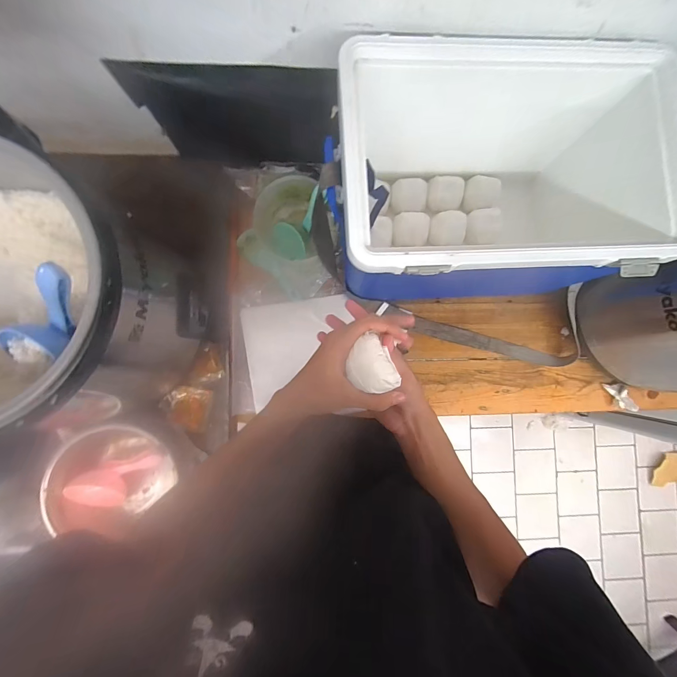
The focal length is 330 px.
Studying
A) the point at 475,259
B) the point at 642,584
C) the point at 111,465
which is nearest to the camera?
the point at 475,259

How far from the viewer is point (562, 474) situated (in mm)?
1397

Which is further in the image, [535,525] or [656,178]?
[535,525]

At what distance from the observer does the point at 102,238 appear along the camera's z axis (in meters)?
0.38

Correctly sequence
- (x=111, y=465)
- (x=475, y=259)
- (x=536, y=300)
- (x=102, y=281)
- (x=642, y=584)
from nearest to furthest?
(x=102, y=281) < (x=475, y=259) < (x=111, y=465) < (x=536, y=300) < (x=642, y=584)

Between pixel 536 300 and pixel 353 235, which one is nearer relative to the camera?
pixel 353 235

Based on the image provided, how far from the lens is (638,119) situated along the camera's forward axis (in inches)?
18.68

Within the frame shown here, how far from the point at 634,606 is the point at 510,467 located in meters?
0.82

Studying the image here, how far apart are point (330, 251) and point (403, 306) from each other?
23.2 cm

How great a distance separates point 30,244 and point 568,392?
3.464 ft

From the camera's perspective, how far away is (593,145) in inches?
22.00

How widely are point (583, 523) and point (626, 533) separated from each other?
0.671 feet

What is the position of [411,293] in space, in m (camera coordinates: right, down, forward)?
(0.162, -0.099, 0.708)

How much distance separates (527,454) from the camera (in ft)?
4.59

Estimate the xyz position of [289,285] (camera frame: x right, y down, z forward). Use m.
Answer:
(-0.106, -0.117, 0.729)

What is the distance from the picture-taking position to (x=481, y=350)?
75.2 centimetres

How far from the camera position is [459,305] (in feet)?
2.50

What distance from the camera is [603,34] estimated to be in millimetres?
446

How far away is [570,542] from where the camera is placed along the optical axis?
54.18 inches

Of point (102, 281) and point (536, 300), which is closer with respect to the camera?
point (102, 281)

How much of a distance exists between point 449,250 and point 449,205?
0.34 m

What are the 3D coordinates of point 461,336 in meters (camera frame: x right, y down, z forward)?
(0.293, -0.005, 0.757)

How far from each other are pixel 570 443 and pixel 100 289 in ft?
5.65
